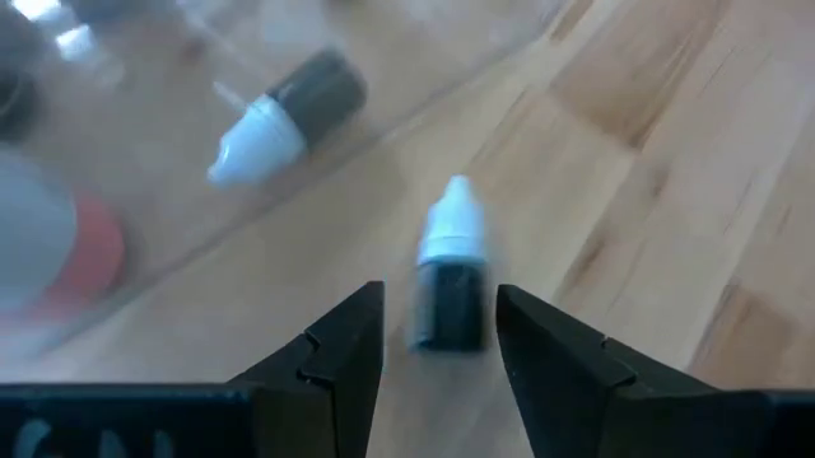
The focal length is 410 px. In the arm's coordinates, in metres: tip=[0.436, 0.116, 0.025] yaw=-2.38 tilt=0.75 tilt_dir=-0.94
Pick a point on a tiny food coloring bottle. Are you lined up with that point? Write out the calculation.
Tiny food coloring bottle: at (448, 286)
Where the gripper would land, going straight down: (448, 304)
Error right in the picture: about 0.000 m
Error up in the picture: about 0.004 m
Picture right, in the arm's axes = (cos(yaw), sin(yaw)) = (cos(-2.38), sin(-2.38)) = (-0.724, -0.690)
Picture up, in the arm's axes = (-sin(yaw), cos(yaw)) = (0.690, -0.724)
Move = error right * picture right + error up * picture up = 0.000 * (-0.724, -0.690) + 0.004 * (0.690, -0.724) = (0.003, -0.003) m
Target = tip + move = (0.436, 0.116) + (0.003, -0.003) = (0.439, 0.113) m
Distance to move = sqrt(0.003^2 + (-0.003)^2) = 0.004 m
Lined up (within 0.02 m)? 0.004 < 0.02, so yes
